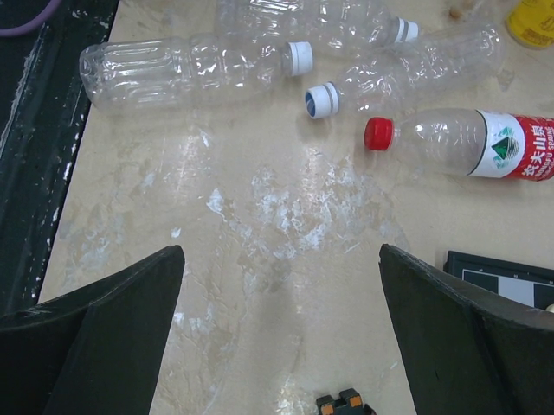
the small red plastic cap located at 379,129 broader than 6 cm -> no
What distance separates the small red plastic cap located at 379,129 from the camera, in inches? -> Approximately 12.6 in.
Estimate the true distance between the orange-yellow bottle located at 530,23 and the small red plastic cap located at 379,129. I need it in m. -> 0.254 m or so.
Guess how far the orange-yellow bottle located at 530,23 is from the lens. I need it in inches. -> Approximately 15.5 in.
